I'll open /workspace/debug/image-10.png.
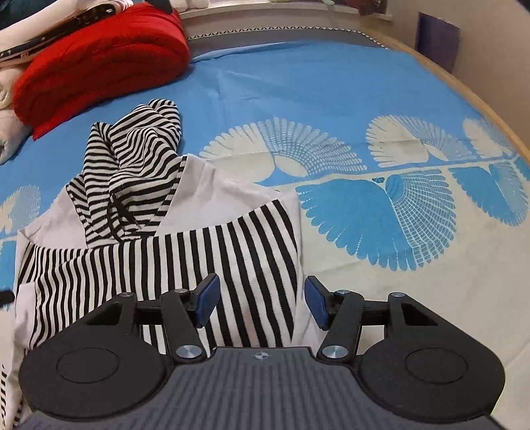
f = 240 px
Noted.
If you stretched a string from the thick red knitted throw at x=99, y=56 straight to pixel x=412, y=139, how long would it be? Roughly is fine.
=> ~756 millimetres
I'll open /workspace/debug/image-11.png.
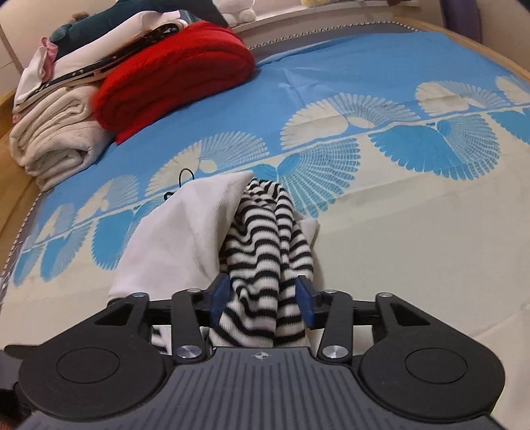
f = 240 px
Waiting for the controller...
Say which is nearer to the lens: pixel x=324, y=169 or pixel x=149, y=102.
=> Pixel x=324, y=169 is closer.
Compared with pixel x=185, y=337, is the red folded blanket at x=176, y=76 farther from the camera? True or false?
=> True
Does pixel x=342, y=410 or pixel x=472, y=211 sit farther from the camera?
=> Pixel x=472, y=211 is the more distant one.
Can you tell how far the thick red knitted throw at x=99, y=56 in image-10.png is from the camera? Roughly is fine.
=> Somewhere near 423 millimetres.
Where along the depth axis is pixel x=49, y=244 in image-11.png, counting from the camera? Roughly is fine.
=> Depth: 563 millimetres.
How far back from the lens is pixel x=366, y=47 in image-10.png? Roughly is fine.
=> About 721 millimetres from the camera.
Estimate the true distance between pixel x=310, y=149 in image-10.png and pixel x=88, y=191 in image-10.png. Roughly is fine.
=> About 370 millimetres apart.
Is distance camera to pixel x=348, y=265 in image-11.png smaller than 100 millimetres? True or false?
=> False
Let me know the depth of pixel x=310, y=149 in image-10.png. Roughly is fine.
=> Maybe 381 millimetres.
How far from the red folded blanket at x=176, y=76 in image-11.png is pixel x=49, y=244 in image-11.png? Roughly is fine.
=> 670 millimetres or so.
